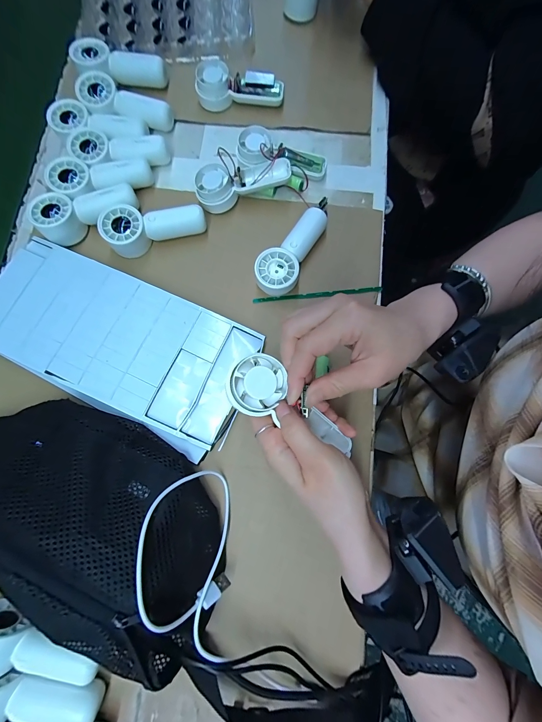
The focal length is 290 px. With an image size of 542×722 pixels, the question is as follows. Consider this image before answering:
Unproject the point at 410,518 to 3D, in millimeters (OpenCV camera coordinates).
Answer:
(102, 116, 210)

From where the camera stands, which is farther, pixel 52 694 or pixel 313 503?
pixel 52 694

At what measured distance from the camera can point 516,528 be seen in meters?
0.173

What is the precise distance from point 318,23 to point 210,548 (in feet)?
2.257

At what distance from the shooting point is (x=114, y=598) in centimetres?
20.1

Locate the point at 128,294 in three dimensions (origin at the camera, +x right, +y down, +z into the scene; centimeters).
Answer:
(-15.3, -7.2, 30.9)

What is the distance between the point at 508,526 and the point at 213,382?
253mm

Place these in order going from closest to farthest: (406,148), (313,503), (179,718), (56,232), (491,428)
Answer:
(313,503) → (491,428) → (179,718) → (56,232) → (406,148)

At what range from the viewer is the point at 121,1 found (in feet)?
1.312

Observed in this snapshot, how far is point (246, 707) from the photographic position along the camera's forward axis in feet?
0.811

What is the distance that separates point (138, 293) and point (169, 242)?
7.7cm

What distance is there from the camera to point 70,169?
324 mm

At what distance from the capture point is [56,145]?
35.7 cm

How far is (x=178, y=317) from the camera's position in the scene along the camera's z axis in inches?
11.91

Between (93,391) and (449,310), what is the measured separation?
334mm

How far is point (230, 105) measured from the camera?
1.230 ft

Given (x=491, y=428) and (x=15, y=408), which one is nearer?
(x=491, y=428)

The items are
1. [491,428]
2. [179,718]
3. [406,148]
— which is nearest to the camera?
[491,428]

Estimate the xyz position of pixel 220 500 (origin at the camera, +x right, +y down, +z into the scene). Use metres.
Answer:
(-0.050, 0.137, 0.282)

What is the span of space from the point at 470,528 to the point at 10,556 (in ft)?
1.060

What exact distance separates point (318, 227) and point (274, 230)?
69 mm

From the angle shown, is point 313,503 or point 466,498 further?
point 466,498

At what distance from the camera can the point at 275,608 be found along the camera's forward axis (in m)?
0.268
